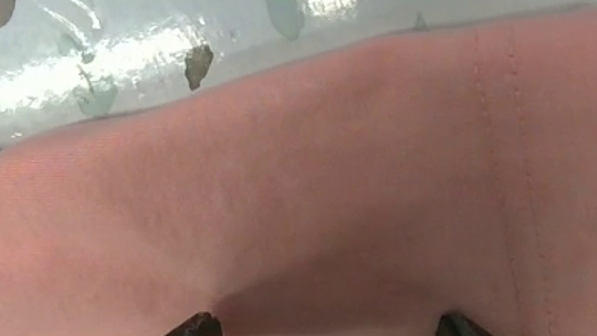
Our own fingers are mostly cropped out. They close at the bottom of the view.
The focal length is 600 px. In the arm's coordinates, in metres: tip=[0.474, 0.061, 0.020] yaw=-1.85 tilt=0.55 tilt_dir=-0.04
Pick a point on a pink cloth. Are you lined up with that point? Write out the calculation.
Pink cloth: at (341, 199)
Where the gripper would land: (331, 321)
Gap right in the picture ≈ 0.002 m
Gap up in the picture ≈ 0.032 m
Picture right, in the arm's axes = (cos(yaw), sin(yaw)) = (cos(-1.85), sin(-1.85)) = (-0.276, -0.961)
Picture up, in the arm's axes = (-sin(yaw), cos(yaw)) = (0.961, -0.276)
Move = gap right × picture right + gap up × picture up = 0.002 × (-0.276, -0.961) + 0.032 × (0.961, -0.276) = (0.030, -0.011) m
Goal = tip + move = (0.474, 0.061) + (0.030, -0.011) = (0.504, 0.050) m
Distance to move = √(0.030² + (-0.011)²) = 0.032 m
Lined up (within 0.02 m)? 0.032 ≥ 0.02, so no
